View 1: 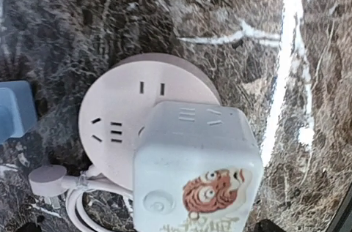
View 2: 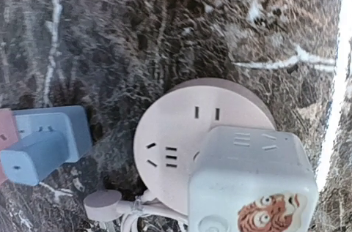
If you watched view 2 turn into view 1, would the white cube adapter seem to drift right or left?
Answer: left
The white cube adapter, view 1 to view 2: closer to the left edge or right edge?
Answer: right edge
